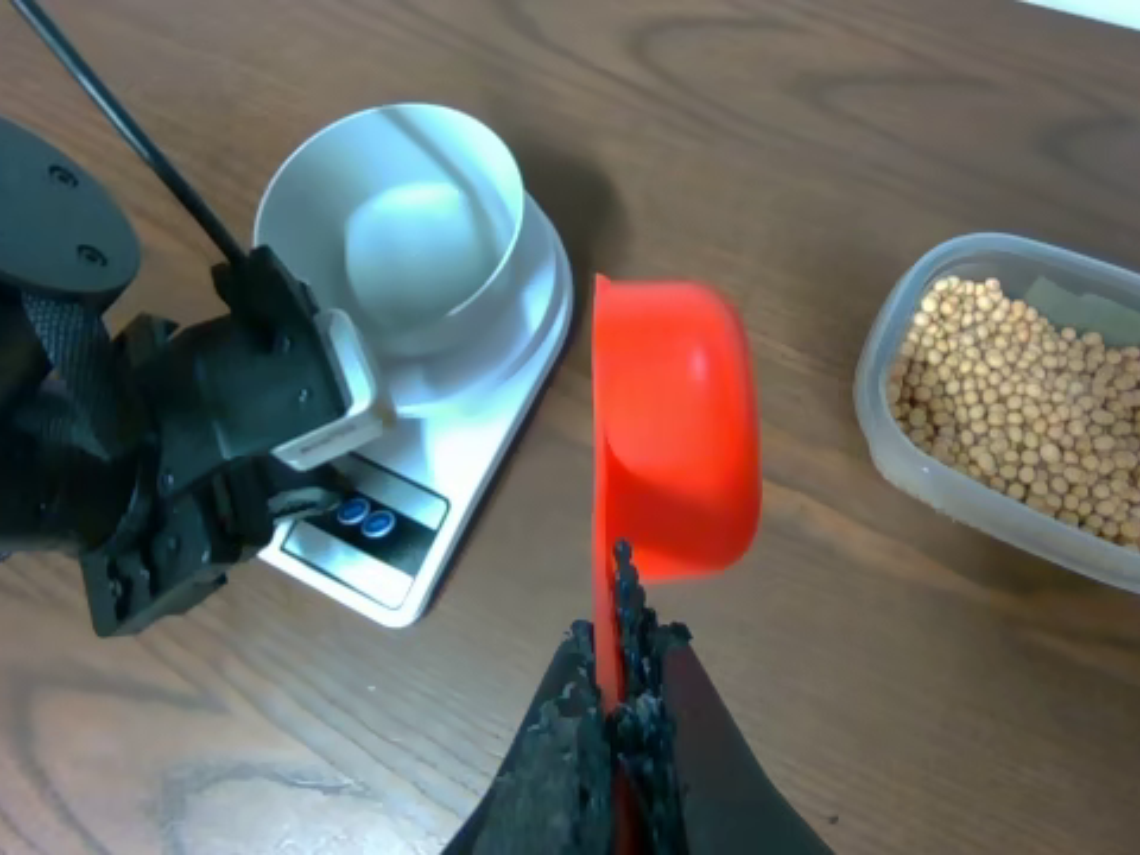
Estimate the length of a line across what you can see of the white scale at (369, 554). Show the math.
Actual size: about 19.6 cm
Edges: (331, 596), (564, 252)
Size in the image = sqrt((564 - 331)^2 + (596 - 252)^2) = 415 px
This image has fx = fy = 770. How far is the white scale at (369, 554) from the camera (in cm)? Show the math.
Distance from the camera = focal length * actual size / size in the image = 770 * 19.6 / 415 = 36.4 cm
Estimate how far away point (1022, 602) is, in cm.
33.5
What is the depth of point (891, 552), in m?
0.35
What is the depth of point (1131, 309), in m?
0.31
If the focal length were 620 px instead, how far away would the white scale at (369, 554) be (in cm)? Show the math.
Distance from the camera = focal length * actual size / size in the image = 620 * 19.6 / 415 = 29.3 cm
